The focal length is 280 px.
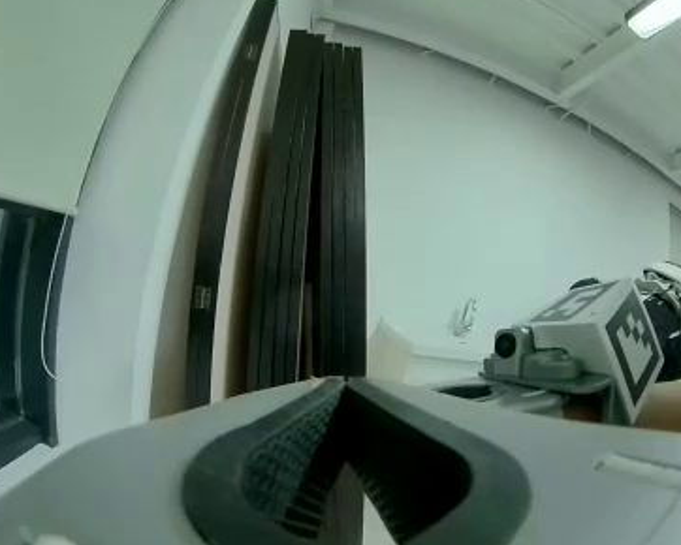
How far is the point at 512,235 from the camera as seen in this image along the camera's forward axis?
171.6cm

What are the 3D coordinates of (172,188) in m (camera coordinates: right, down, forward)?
(-0.368, -0.177, 0.545)

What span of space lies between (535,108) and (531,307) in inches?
60.52

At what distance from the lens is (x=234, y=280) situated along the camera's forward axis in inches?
27.05

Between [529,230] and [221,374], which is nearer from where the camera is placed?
[221,374]

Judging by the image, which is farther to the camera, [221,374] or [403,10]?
[403,10]

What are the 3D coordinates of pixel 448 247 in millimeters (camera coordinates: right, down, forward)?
(663, -149, 1668)

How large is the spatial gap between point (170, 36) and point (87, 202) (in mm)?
470

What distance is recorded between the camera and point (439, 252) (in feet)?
5.459

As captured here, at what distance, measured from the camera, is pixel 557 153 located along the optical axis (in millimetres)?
1766

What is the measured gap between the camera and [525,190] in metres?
1.730

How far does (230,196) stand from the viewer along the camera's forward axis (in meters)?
0.604

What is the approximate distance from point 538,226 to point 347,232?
171.6cm

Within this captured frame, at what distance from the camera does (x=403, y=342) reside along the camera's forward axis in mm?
1286

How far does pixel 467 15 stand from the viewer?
4.409 ft

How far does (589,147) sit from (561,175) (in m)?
0.534

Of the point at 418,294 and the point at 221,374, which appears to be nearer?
the point at 221,374

